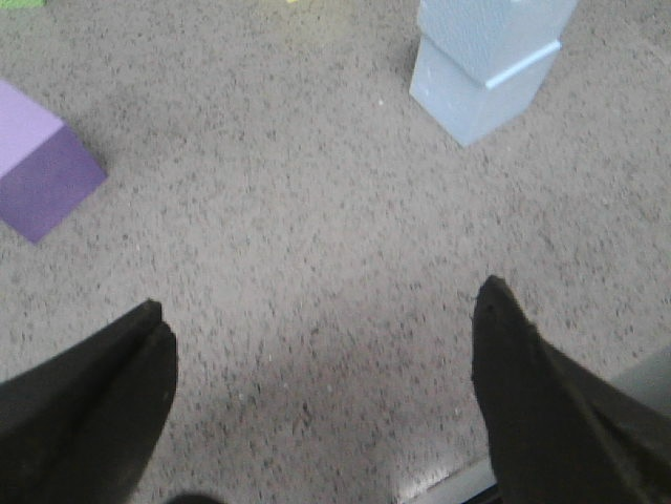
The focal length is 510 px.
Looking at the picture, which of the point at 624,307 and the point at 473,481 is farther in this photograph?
the point at 624,307

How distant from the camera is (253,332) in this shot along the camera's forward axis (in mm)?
290

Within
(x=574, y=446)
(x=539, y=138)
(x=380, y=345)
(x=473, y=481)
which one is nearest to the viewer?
(x=574, y=446)

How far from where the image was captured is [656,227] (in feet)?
1.052

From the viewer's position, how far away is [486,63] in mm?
279

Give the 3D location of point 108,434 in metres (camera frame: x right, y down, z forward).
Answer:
(-0.036, 0.032, 0.082)

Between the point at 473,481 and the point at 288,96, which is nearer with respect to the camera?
the point at 473,481

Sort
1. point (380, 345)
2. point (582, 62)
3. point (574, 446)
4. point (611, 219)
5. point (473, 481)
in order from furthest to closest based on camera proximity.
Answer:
1. point (582, 62)
2. point (611, 219)
3. point (380, 345)
4. point (473, 481)
5. point (574, 446)

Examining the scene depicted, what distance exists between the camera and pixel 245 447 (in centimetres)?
26.4

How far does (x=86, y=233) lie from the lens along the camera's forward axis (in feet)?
1.033

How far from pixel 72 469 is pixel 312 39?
14.14 inches

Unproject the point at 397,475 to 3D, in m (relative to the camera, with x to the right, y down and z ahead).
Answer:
(0.031, 0.123, 0.259)

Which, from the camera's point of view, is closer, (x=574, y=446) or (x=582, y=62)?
(x=574, y=446)

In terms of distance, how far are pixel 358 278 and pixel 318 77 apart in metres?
0.155

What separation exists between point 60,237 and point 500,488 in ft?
0.977

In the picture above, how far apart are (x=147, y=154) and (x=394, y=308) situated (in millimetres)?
189

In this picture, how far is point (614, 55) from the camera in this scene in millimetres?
382

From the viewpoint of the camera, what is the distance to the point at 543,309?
11.68 inches

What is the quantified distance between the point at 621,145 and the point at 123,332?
1.153ft

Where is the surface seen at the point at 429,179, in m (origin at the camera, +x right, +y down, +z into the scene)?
(0.060, -0.032, 0.333)

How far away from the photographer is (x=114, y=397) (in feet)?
0.272

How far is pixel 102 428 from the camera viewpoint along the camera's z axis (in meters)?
0.080

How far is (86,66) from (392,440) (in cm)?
32.5
